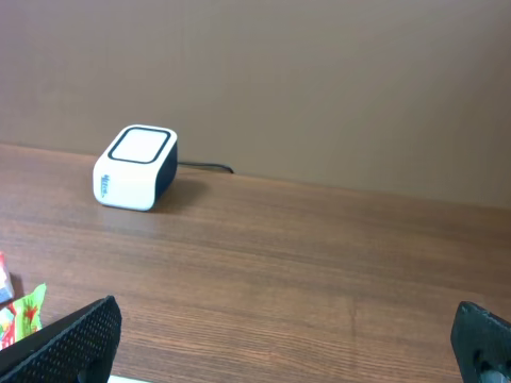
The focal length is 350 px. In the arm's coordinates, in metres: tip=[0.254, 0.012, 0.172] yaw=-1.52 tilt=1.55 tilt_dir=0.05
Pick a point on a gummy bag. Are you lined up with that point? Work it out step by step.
Gummy bag: at (14, 323)
Where the gripper would land if lowered straight down: below the picture
Offset right in the picture ≈ -0.194 m
Offset up in the picture ≈ 0.120 m
Picture right, in the arm's axes = (cos(yaw), sin(yaw)) = (cos(-1.52), sin(-1.52)) = (0.051, -0.999)
Picture up, in the arm's axes = (-sin(yaw), cos(yaw)) = (0.999, 0.051)
Move = offset right × picture right + offset up × picture up = -0.194 × (0.051, -0.999) + 0.120 × (0.999, 0.051) = (0.110, 0.200) m
Target = tip + move = (0.254, 0.012) + (0.110, 0.200) = (0.364, 0.212) m
Length of the move = √(0.110² + 0.200²) = 0.228 m
Lined up (within 0.02 m)? 0.228 ≥ 0.02, so no
